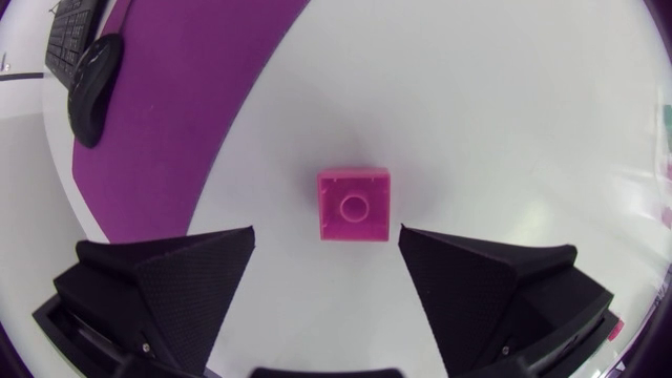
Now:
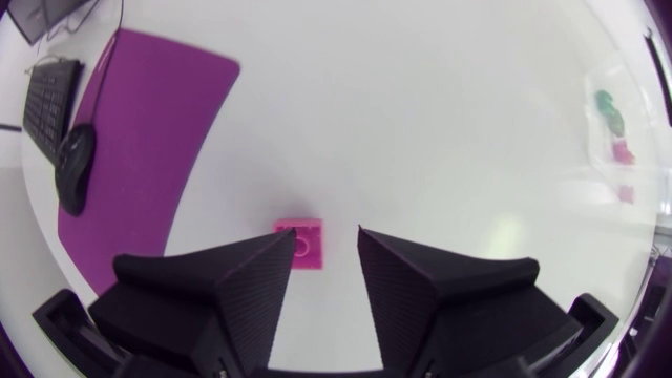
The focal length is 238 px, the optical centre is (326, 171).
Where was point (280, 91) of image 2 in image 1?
out of view
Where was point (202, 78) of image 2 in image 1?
out of view
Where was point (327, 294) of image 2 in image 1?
hidden
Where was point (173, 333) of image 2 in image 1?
on the gripper
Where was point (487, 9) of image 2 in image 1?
out of view
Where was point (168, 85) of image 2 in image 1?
out of view
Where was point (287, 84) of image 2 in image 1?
out of view
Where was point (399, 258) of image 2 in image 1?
on the gripper
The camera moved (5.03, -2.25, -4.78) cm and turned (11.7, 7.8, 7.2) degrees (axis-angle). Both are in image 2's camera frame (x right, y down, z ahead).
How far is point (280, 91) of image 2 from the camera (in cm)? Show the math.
Match in image 1: out of view, so can't triangulate
Depth ~ 17.4 cm
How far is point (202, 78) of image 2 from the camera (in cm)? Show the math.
Match in image 1: out of view, so can't triangulate
Depth ~ 17.7 cm
